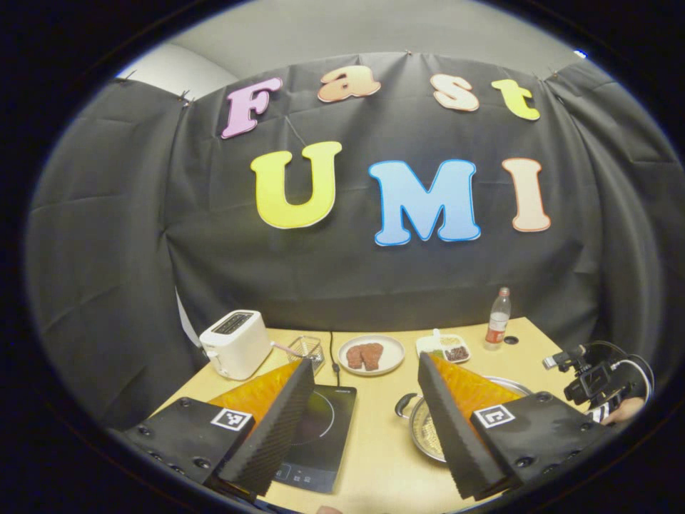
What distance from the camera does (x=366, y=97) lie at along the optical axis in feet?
2.19

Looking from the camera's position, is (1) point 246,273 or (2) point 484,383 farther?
(1) point 246,273

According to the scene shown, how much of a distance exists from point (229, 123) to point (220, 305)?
0.94m

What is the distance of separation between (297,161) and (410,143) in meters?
0.40

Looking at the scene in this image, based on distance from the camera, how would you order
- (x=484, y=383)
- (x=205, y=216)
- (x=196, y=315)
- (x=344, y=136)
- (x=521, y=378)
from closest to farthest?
1. (x=484, y=383)
2. (x=521, y=378)
3. (x=344, y=136)
4. (x=205, y=216)
5. (x=196, y=315)

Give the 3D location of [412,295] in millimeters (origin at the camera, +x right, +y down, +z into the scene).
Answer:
(239, 153, 751)

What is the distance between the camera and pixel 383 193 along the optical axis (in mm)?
690

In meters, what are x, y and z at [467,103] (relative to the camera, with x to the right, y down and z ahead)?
(0.467, -0.689, 0.587)

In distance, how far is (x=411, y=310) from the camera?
76.8 cm

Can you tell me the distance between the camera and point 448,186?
64.7cm

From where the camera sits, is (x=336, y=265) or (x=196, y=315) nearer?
(x=336, y=265)

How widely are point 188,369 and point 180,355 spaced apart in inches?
3.43

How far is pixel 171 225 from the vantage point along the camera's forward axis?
84.0cm

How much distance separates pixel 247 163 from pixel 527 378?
1226 millimetres

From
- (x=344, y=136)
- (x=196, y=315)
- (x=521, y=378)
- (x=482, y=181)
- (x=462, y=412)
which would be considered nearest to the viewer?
(x=462, y=412)

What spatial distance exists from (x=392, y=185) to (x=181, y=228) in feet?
2.95

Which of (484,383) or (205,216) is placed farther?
(205,216)

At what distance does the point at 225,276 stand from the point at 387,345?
689 mm

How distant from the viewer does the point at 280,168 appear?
0.74 m

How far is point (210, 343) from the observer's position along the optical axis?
0.50 meters

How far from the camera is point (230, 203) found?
2.550 ft

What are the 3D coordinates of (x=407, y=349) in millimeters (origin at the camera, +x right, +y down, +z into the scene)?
(207, 344, 668)

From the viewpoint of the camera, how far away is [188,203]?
31.97 inches
